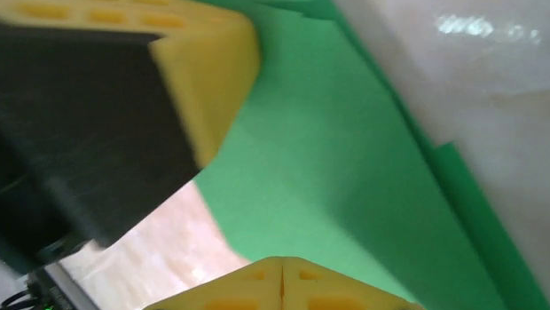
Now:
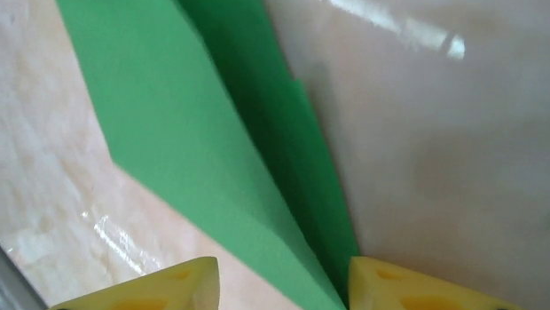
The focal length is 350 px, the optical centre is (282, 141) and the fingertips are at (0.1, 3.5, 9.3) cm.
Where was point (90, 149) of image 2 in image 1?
[195, 246]
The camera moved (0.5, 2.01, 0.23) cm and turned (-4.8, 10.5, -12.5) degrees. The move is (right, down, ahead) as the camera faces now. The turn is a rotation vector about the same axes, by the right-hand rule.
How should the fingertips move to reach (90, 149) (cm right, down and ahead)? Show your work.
Same point in image 1: (195, 246)
Lens distortion: small
With the camera's turn undone = (195, 246) rotated by (4.8, -10.5, 12.5) degrees = (107, 192)
Parallax in y = 192 − 149 = 43 px
Pixels from centre = 192 − 141 = 51 px
Depth = (focal length × move down − pixels from centre × move ahead) / parallax = (350 × 2.01 − 51 × 0.23) / 43 = (703.5 − 11.73) / 43 = 691.77 / 43 = 16.1 cm
Right of the camera = (x − centre x) × depth / focal length = (90 − 282) × 16.1 / 350 = -8.8 cm
Down from the camera = (y − centre y) × depth / focal length = (149 − 141) × 16.1 / 350 = 0.4 cm
From the fingertips = (right, down, depth) − fingertips = (-8.8, 0.4, 16.1) − (0.1, 3.5, 9.3) = (-8.9, -3.1, 6.8) cm
Would closing now pinch that exact spot? no
